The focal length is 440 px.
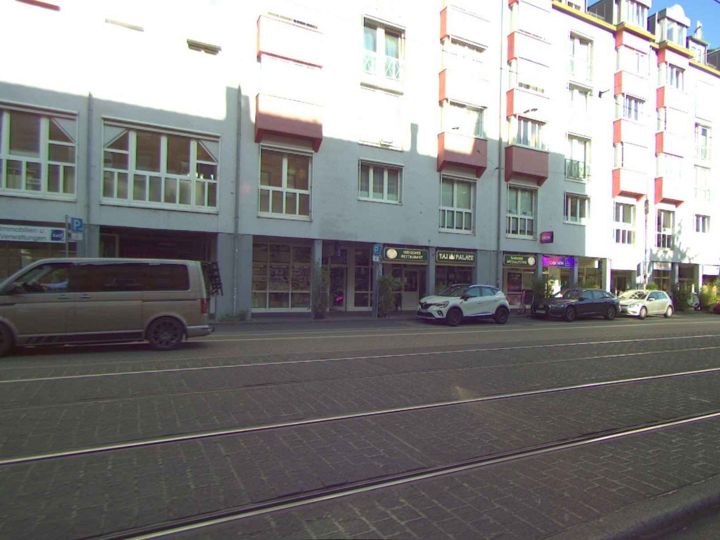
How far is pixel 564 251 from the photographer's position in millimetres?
24429

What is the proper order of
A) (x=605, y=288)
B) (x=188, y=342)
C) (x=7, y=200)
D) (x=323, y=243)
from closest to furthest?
1. (x=188, y=342)
2. (x=7, y=200)
3. (x=323, y=243)
4. (x=605, y=288)

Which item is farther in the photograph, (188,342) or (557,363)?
(188,342)

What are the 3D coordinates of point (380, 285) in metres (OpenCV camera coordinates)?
(0.85, 0.61, 18.42)

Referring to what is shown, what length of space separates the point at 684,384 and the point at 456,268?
23.3 meters

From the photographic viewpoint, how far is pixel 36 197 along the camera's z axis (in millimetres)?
13314

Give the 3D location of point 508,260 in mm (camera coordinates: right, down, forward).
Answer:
(7486, -454, 22594)

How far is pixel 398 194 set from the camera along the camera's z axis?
1959cm

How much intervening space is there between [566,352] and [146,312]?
854 cm

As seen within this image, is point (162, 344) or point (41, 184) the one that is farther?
point (41, 184)

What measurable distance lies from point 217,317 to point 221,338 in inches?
42.1

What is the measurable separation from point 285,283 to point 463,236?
8.63m

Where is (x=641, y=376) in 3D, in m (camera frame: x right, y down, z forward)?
(4.20, 1.53, 6.71)

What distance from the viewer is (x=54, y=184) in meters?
13.6

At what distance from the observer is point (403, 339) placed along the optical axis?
10893mm

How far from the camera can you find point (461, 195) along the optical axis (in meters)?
21.5

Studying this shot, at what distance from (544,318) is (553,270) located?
9276 millimetres

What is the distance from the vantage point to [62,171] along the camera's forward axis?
1371cm

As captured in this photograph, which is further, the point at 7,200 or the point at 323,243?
the point at 323,243

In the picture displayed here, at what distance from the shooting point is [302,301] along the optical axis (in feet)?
67.6

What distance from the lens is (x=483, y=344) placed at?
955cm

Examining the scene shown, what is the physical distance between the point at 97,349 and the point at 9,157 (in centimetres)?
904

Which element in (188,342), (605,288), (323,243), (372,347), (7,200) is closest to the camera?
(372,347)
